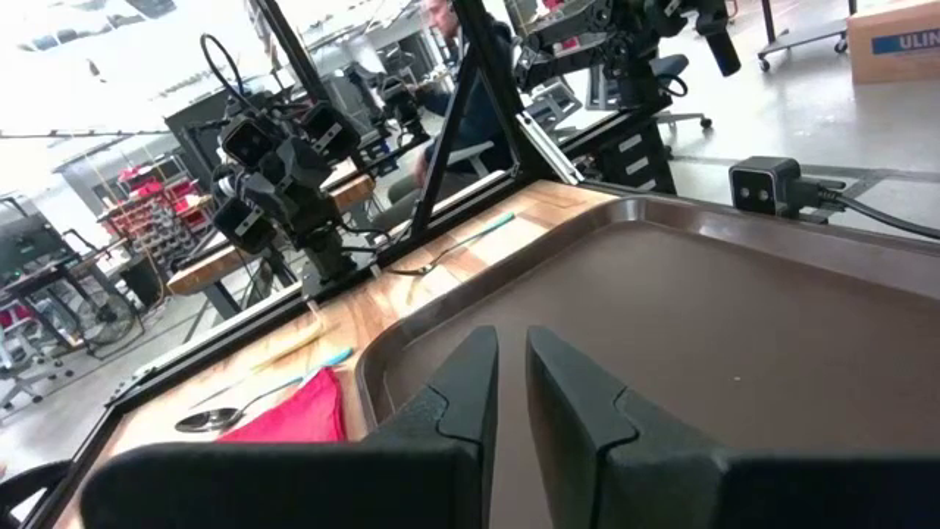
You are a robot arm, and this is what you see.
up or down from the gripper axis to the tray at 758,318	down
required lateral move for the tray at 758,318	right
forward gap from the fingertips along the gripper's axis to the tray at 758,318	0.191 m
